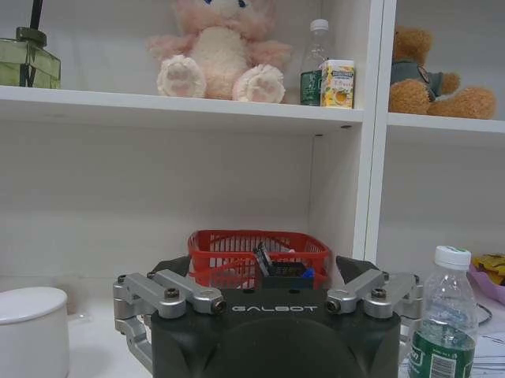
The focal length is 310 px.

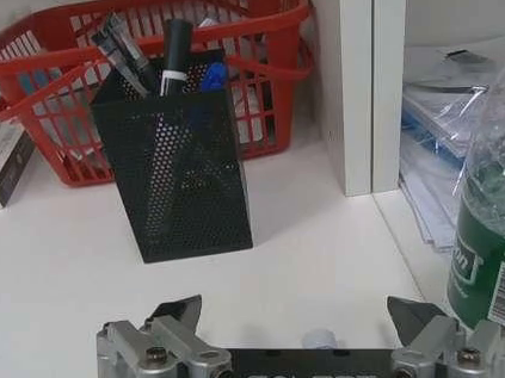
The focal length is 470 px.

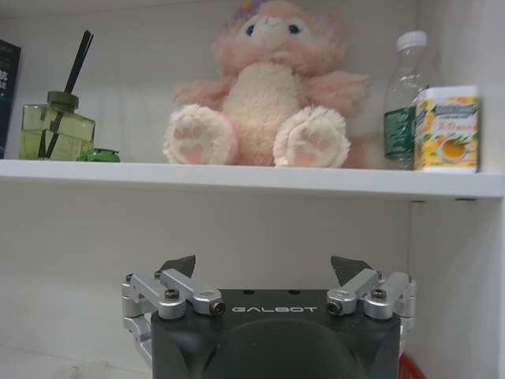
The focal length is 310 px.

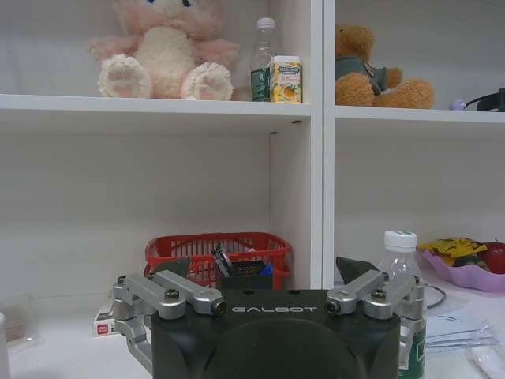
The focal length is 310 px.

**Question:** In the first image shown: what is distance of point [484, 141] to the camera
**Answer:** 583 mm

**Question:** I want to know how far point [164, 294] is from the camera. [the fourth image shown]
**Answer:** 123 mm

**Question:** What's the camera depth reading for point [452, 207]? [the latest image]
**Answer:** 799 mm

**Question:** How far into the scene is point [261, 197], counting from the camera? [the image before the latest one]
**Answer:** 514 mm

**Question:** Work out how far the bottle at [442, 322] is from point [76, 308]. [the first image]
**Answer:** 526 mm

